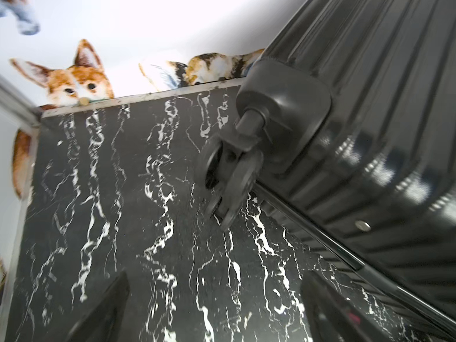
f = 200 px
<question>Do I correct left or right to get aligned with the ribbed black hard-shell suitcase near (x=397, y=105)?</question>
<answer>right</answer>
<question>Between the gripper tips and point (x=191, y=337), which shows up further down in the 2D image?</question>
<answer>point (x=191, y=337)</answer>
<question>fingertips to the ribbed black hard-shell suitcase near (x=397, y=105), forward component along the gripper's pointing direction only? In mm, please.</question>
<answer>77</answer>
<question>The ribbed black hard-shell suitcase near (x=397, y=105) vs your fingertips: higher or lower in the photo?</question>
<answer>higher</answer>
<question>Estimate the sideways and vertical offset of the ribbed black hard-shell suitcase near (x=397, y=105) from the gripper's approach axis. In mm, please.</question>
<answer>right: 124, up: 65</answer>
